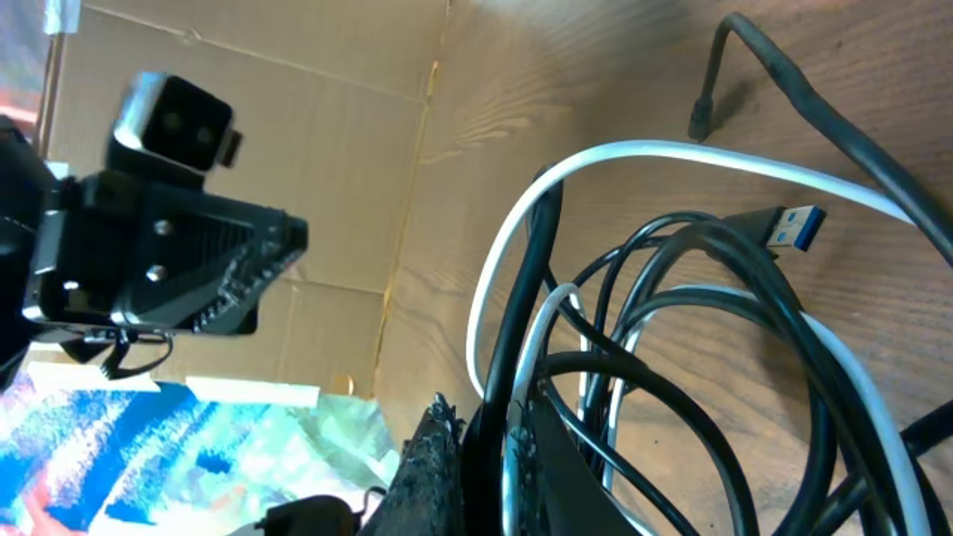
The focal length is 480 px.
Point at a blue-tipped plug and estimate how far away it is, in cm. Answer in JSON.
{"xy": [798, 224], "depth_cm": 19.2}
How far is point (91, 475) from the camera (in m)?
0.826
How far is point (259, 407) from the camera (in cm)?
90.4
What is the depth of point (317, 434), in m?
0.946
